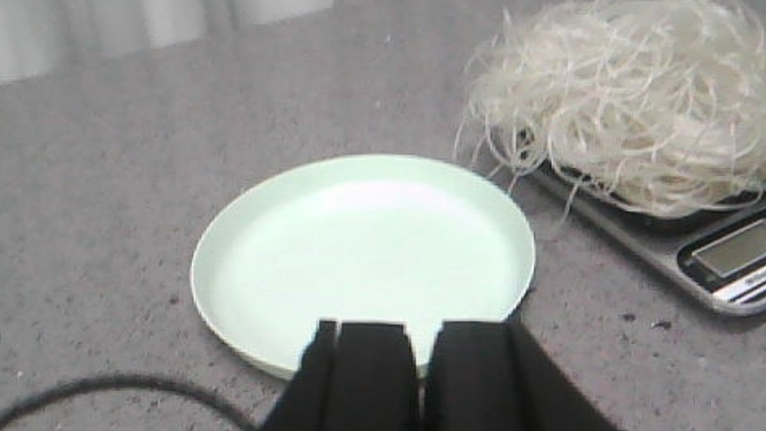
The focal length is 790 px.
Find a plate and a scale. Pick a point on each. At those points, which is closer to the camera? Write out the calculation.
Plate: at (405, 239), depth: about 46.5 cm
Scale: at (745, 259), depth: about 41.0 cm
Comparison: 41.0 < 46.5
Closer: scale
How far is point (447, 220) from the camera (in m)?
0.478
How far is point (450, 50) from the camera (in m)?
0.697
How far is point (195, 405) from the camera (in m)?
0.372
